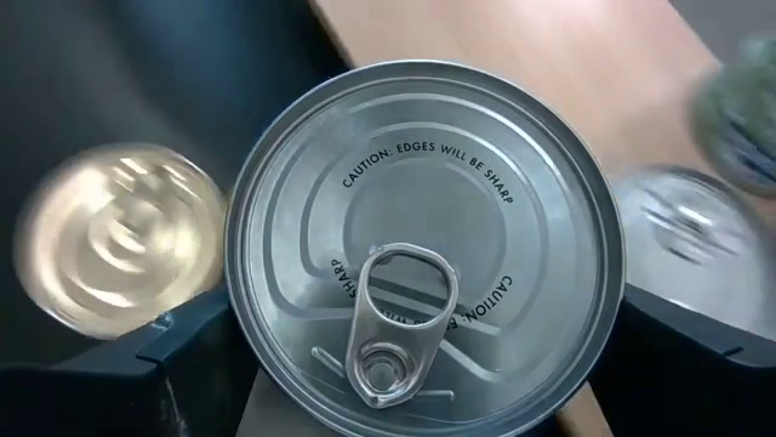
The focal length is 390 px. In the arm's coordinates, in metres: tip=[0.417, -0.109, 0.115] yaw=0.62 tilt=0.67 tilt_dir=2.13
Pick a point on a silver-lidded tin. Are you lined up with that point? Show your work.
Silver-lidded tin: at (422, 248)
Spot straight below the gripper: (425, 286)
Gap right in the image ≈ -0.005 m
Gap up in the image ≈ 0.003 m
Image right, in the arm's axes = (cos(yaw), sin(yaw)) = (cos(0.62), sin(0.62)) = (0.814, 0.581)
Image up, in the arm's axes = (-sin(yaw), cos(yaw)) = (-0.581, 0.814)
Move = gap right * image right + gap up * image up = -0.005 * (0.814, 0.581) + 0.003 * (-0.581, 0.814) = (-0.006, 0.000) m
New position = tip + move = (0.417, -0.109) + (-0.006, 0.000) = (0.411, -0.109) m
Distance to move = sqrt((-0.006)^2 + 0.000^2) = 0.006 m
Lined up (within 0.02 m)? 0.006 < 0.02, so yes
